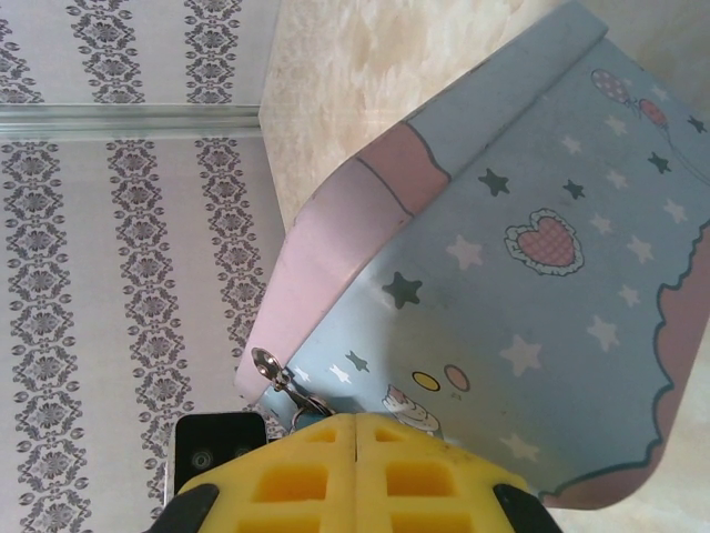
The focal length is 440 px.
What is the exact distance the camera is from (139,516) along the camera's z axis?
0.540 metres

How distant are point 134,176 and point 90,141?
8.6 centimetres

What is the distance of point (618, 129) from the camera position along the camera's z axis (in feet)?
0.351

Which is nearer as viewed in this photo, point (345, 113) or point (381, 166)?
point (381, 166)

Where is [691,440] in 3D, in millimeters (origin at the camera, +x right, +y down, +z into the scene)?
(125, 63, 160)

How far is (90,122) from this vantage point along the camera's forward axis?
0.661 metres

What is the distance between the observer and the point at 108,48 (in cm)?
57.5

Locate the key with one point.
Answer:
(263,358)

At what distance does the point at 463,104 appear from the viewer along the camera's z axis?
9.2 centimetres

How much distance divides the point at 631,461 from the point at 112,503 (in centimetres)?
63.1

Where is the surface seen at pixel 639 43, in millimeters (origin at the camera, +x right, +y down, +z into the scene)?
(105, -84, 159)

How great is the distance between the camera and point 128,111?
678 millimetres

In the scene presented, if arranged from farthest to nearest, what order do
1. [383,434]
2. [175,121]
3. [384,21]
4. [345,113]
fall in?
[175,121] → [345,113] → [384,21] → [383,434]

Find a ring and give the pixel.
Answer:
[305, 405]

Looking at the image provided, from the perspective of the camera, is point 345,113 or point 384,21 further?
point 345,113

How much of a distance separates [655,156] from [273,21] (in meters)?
0.615

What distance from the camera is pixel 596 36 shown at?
120 mm

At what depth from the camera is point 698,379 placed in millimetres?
155
